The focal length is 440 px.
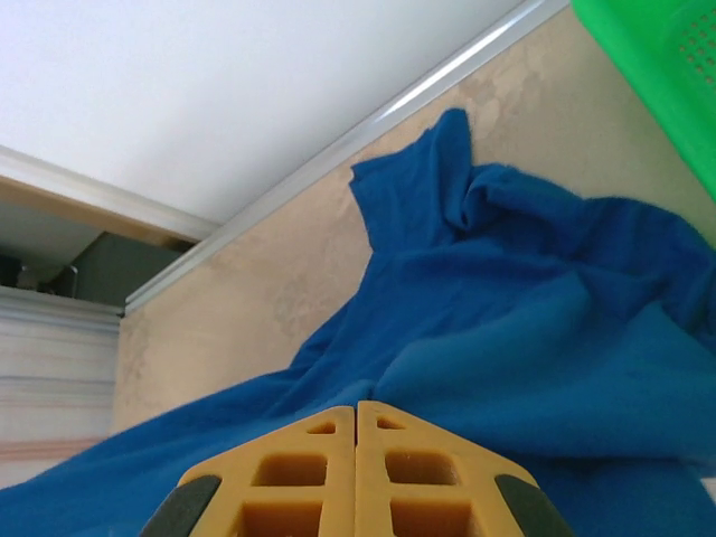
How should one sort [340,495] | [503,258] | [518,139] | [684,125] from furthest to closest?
[518,139] → [503,258] → [684,125] → [340,495]

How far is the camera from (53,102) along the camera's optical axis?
1.719ft

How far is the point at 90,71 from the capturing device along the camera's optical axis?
1.620 feet

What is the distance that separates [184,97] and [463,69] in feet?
1.106

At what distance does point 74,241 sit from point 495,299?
3756 mm

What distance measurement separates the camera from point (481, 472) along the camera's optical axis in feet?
0.210

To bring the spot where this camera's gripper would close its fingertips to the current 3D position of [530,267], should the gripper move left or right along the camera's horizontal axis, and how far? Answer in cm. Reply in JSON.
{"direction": "right", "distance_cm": 13.1}

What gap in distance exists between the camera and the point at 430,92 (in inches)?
18.96

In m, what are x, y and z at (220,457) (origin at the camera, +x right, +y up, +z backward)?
(-0.021, -0.030, -0.069)

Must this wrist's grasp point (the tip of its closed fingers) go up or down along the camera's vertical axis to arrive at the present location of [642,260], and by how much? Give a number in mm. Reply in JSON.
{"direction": "up", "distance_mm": 38}

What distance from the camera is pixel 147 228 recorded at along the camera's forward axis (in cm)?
78.2

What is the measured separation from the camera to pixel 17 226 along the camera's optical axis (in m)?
3.077

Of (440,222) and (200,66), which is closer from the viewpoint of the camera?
(440,222)

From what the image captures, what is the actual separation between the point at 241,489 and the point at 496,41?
0.483 meters

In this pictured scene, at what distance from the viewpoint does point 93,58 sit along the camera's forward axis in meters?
0.480

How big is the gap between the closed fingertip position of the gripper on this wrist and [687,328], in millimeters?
248

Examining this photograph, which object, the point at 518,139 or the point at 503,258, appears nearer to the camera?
the point at 503,258

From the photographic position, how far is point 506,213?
0.367m

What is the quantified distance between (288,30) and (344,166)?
6.32 inches

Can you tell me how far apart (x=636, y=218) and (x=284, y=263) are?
1.287 ft

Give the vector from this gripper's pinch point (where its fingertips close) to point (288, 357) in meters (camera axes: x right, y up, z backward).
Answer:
(-0.080, -0.074, -0.427)

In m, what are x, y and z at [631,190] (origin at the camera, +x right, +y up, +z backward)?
(0.204, 0.056, -0.324)

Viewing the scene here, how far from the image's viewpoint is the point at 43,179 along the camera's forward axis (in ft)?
2.091

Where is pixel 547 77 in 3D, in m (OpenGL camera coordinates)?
(0.172, 0.168, -0.391)

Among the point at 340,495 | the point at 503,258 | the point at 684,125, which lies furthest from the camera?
the point at 503,258

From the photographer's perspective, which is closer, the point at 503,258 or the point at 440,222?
the point at 503,258

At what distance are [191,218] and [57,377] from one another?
380mm
